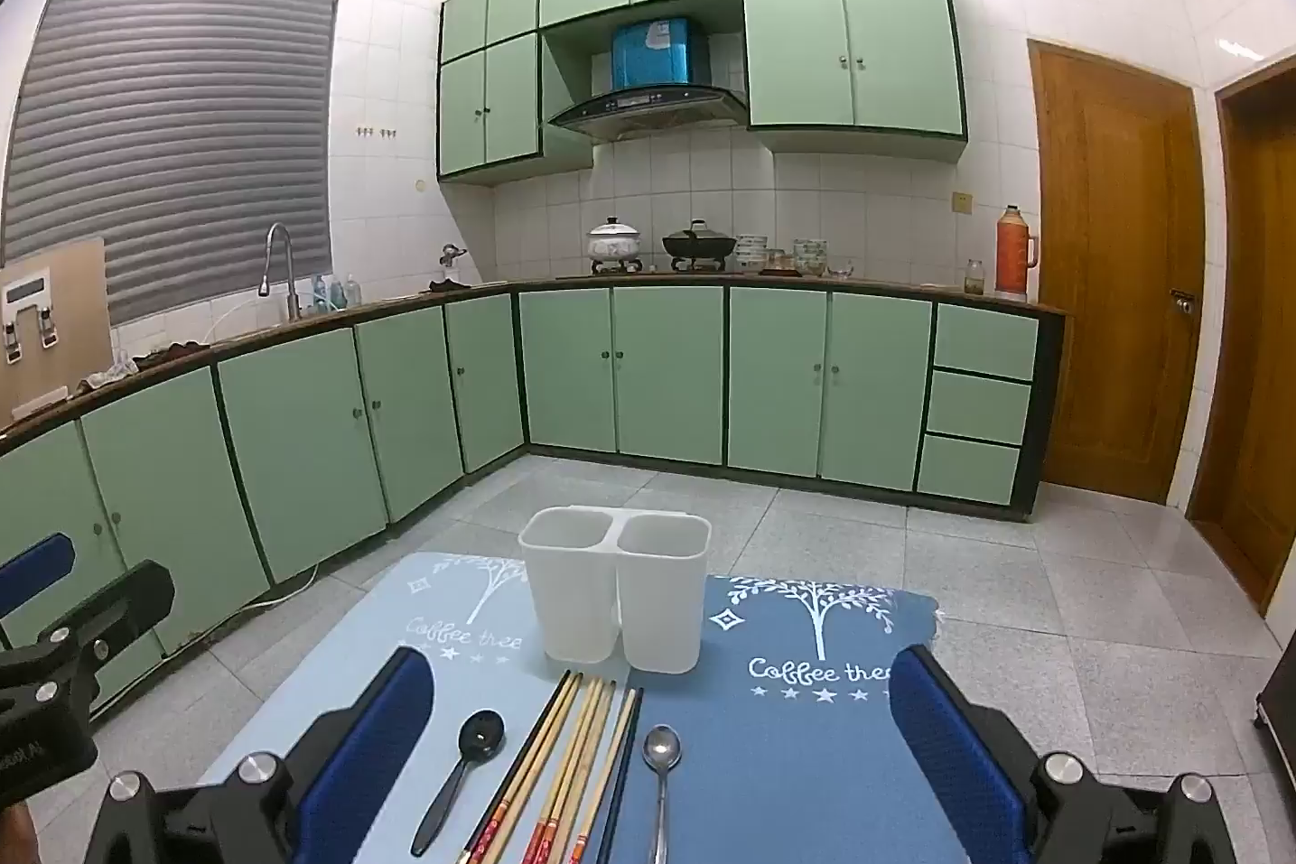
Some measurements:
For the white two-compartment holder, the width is 0.14 metres.
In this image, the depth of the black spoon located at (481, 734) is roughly 0.38 metres.
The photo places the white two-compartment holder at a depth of 0.43 metres.
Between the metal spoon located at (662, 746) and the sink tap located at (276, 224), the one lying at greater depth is the sink tap.
